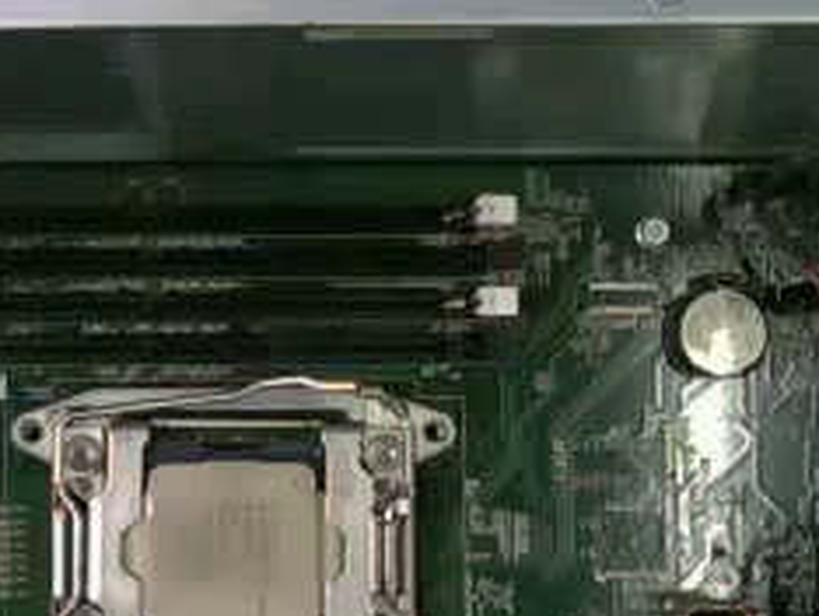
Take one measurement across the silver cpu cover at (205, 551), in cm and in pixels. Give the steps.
Actual size ≈ 8.2 cm
Edge pixels: (55, 554), (416, 549)
Size in pixels = √((416 − 55)² + (554 − 549)²) = 361 px
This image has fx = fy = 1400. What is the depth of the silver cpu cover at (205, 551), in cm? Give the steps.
Depth = focal length × actual size ÷ size in pixels = 1400 × 8.2 ÷ 361 = 31.8 cm
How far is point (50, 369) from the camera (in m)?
0.321
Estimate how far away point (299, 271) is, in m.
0.320
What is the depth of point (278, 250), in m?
0.320
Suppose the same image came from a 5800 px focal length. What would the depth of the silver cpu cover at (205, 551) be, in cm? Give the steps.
Depth = focal length × actual size ÷ size in pixels = 5800 × 8.2 ÷ 361 = 131.7 cm
